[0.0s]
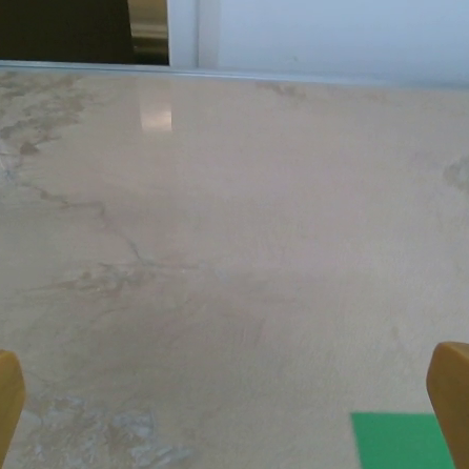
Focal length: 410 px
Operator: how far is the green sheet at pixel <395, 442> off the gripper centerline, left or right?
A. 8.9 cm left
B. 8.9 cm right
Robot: B
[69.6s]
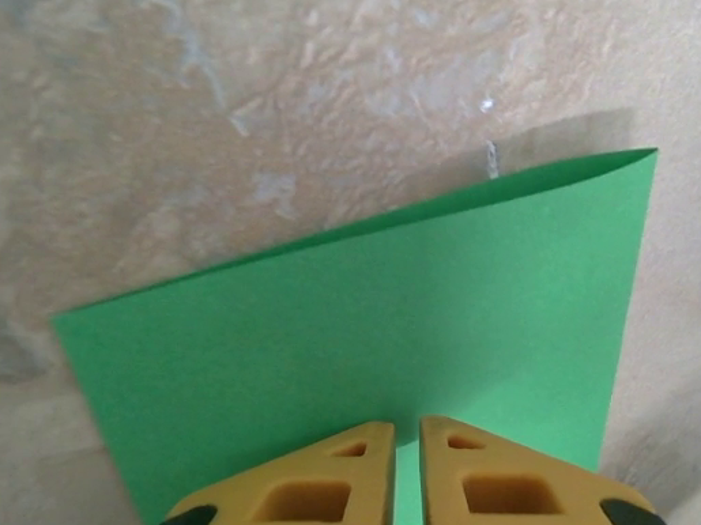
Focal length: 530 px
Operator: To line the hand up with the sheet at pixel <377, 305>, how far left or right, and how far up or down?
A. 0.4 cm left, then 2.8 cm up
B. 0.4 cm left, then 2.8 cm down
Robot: A
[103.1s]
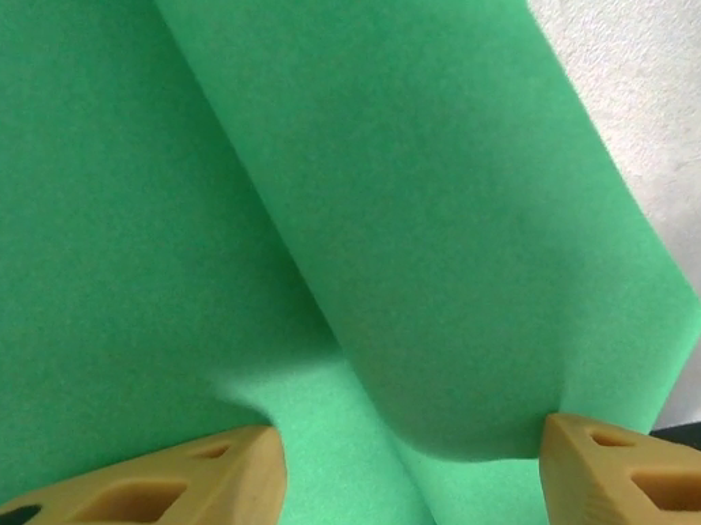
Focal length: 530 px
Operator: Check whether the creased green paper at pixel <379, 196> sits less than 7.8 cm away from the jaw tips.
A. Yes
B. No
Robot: A
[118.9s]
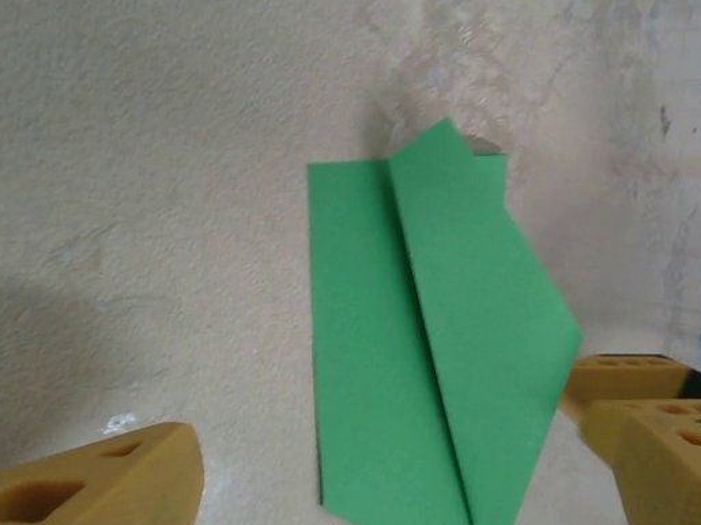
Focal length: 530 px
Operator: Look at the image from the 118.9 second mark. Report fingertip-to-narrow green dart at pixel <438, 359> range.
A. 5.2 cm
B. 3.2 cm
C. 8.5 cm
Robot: C
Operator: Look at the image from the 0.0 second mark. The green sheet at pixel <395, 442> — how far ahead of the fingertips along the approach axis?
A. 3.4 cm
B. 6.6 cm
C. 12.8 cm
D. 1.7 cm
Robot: B
